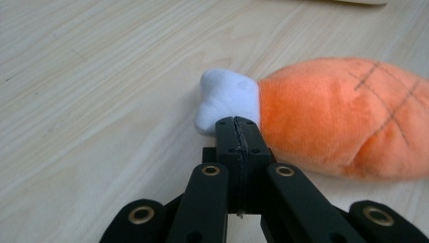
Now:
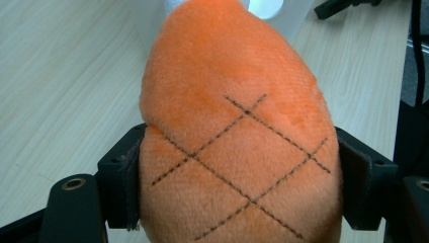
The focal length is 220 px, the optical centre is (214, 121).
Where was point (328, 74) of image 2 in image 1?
out of view
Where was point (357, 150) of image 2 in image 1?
on the gripper
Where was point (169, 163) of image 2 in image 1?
moved
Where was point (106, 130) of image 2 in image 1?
[163, 26]
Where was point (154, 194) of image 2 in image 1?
moved
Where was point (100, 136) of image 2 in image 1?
[154, 30]
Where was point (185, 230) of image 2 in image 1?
moved
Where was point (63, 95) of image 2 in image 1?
out of view
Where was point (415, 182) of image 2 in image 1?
on the gripper
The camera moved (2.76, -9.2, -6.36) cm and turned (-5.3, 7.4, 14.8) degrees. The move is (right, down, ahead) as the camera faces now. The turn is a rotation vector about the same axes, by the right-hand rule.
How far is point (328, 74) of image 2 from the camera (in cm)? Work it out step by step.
Same point in image 1: out of view, so can't triangulate
Depth by eye ≈ 28.1 cm
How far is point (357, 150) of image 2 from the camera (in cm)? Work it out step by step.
Same point in image 1: it moves with the camera, so can't triangulate
Depth by eye ≈ 7.2 cm
